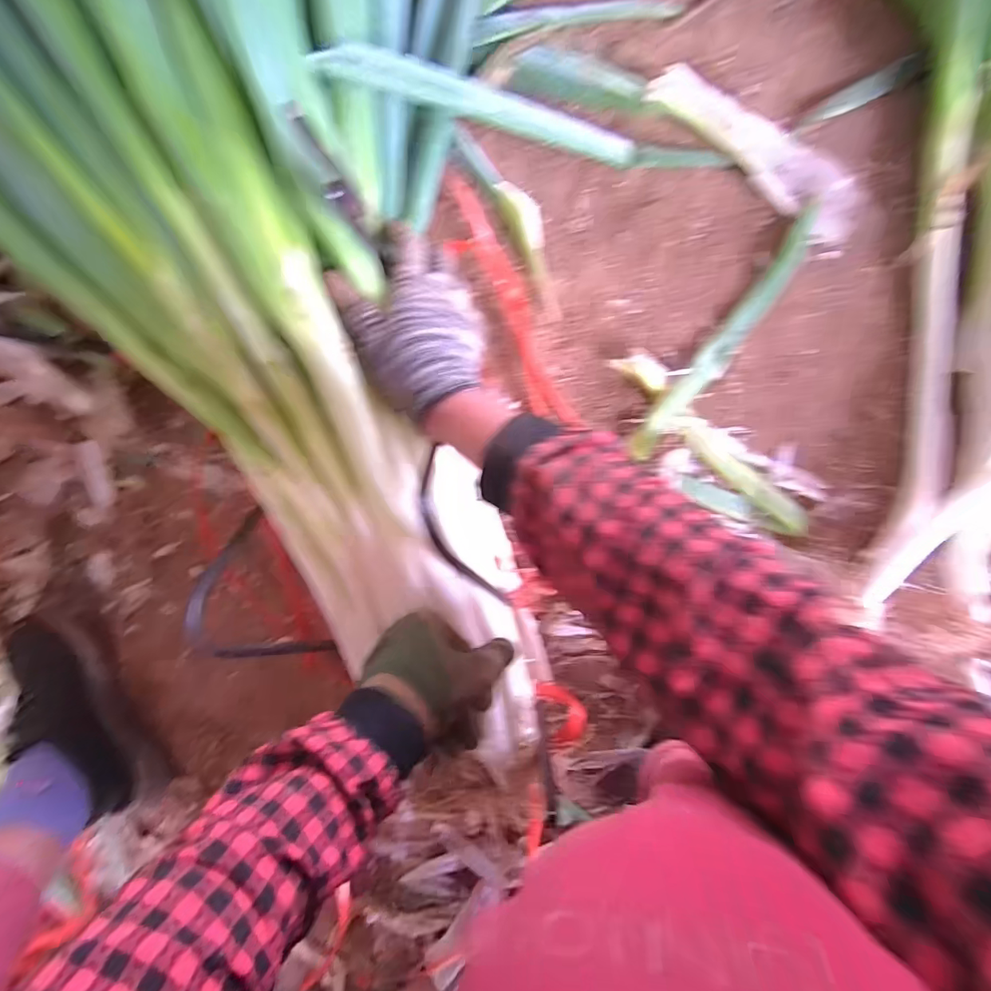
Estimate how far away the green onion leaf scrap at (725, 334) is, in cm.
41.4
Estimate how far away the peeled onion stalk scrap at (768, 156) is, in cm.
39.6
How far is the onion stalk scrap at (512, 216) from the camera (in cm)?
42.4
